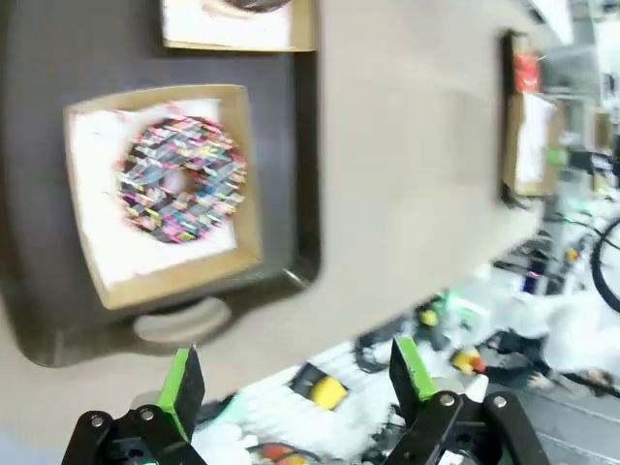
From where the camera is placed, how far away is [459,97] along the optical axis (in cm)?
51.0

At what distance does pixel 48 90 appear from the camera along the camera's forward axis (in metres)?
0.195

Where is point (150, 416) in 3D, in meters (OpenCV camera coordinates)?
(-0.048, 0.055, 0.094)

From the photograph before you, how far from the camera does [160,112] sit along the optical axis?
0.777ft

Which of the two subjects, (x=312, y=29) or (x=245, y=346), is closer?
(x=312, y=29)

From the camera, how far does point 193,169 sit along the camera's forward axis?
0.237 meters

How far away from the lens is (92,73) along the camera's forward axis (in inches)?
8.36

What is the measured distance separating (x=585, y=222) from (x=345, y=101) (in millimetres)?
2639

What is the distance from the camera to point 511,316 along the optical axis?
801 mm

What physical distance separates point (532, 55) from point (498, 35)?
101 millimetres

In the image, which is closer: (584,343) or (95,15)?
(95,15)

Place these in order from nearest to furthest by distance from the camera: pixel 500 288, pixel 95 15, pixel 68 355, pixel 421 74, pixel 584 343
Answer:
1. pixel 95 15
2. pixel 68 355
3. pixel 421 74
4. pixel 584 343
5. pixel 500 288

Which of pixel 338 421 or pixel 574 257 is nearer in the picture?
pixel 338 421

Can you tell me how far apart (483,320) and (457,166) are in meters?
0.528

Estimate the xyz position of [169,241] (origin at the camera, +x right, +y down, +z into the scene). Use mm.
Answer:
(-96, 1, 239)

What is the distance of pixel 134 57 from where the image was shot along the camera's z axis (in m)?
0.228

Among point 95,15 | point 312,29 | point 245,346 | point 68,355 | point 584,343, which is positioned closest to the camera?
point 95,15

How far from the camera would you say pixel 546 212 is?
2011 millimetres

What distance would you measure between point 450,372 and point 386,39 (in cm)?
101.3

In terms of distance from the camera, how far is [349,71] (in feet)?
1.197

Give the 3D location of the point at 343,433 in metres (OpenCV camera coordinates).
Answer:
(0.092, 0.447, 0.724)

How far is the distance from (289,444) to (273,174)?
0.548 m

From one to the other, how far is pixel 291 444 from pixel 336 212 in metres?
0.496
